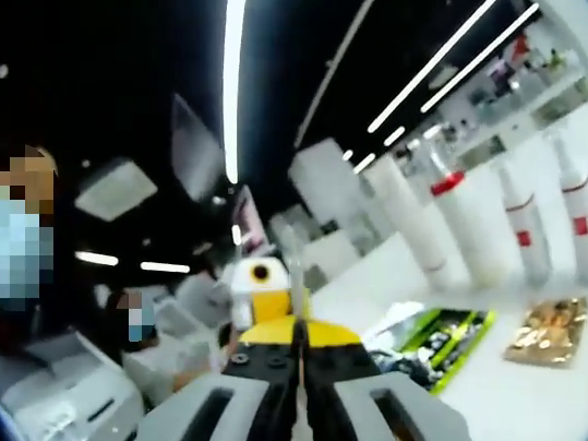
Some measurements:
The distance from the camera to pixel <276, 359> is 7.5cm.
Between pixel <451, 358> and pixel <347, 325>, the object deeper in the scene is pixel <347, 325>.
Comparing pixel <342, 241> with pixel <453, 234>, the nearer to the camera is pixel <453, 234>.
